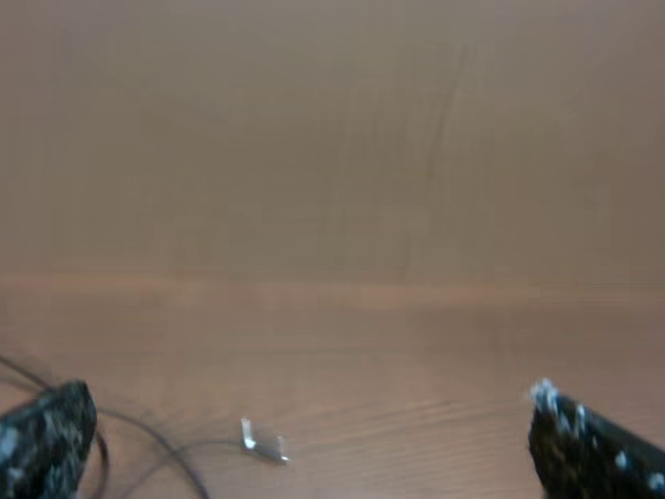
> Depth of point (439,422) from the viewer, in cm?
48.1 cm.
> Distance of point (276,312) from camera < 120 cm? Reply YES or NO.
YES.
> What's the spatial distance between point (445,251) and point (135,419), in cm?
51.2 cm.
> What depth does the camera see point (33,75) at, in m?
0.508 m.
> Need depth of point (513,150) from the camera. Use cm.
67.7 cm.
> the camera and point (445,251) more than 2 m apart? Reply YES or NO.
NO.
